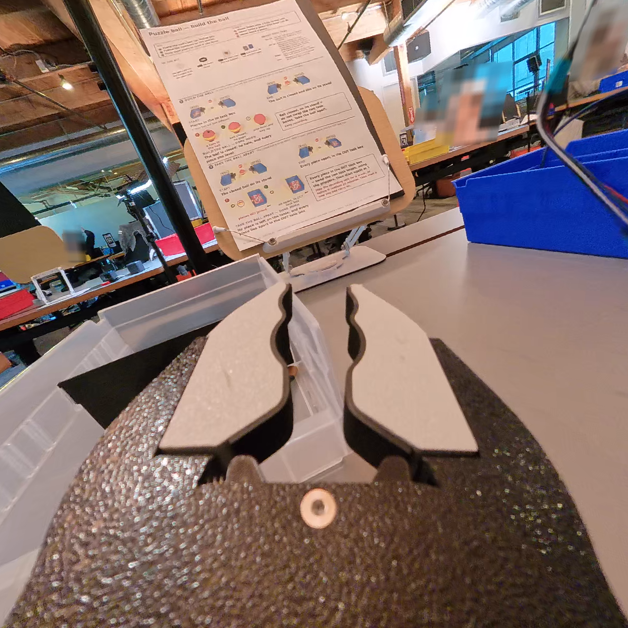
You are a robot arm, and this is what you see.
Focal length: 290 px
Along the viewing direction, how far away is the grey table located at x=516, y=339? ~0.241 m.
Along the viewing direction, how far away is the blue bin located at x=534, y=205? ~0.350 m.
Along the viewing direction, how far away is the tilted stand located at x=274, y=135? ~0.465 m.
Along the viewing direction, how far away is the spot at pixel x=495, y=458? ~0.060 m.
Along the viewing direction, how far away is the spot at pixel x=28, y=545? ~0.176 m.
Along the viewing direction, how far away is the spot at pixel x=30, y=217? ~1.445 m.
